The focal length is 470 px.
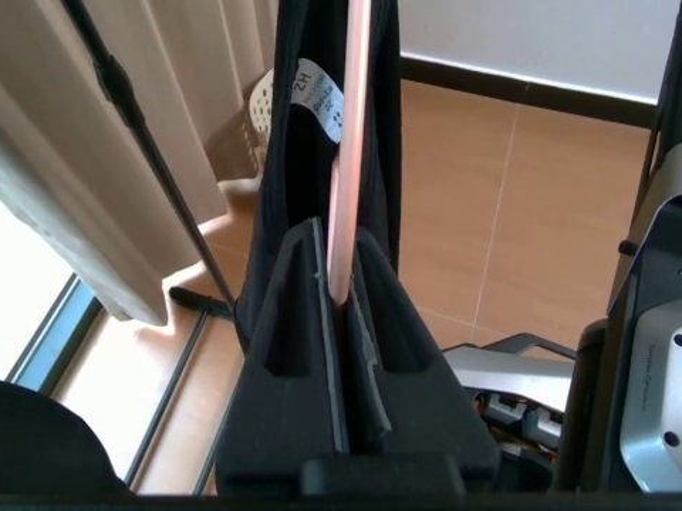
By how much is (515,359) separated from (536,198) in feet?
2.291

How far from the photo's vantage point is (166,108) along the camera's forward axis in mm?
947

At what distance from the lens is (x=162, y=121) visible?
3.137 ft

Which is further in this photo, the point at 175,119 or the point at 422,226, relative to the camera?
the point at 422,226

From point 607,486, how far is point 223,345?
1080 millimetres

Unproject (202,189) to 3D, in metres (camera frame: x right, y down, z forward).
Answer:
(-0.373, -0.177, 1.214)

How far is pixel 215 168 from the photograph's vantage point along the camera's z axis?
1.264m

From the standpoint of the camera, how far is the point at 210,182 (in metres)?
1.233

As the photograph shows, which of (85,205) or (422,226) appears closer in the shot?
(85,205)

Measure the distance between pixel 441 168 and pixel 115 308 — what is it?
1.053 meters

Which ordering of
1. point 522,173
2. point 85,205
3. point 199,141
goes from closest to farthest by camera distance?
point 85,205 < point 199,141 < point 522,173

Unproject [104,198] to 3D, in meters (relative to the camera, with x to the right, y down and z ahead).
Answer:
(-0.460, -0.112, 0.859)

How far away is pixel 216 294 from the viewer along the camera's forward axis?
1284mm

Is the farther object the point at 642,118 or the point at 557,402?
the point at 642,118

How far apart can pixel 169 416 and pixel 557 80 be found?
1.506 m

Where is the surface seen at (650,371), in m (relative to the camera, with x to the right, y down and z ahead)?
(0.186, 0.070, 0.299)

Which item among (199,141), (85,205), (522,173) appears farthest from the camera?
(522,173)

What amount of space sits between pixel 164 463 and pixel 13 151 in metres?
0.827

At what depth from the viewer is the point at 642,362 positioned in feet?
0.995

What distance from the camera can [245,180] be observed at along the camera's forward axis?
1451 mm

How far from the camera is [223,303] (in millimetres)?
1270

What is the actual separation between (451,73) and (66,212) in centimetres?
132.5

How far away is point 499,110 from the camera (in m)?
1.617
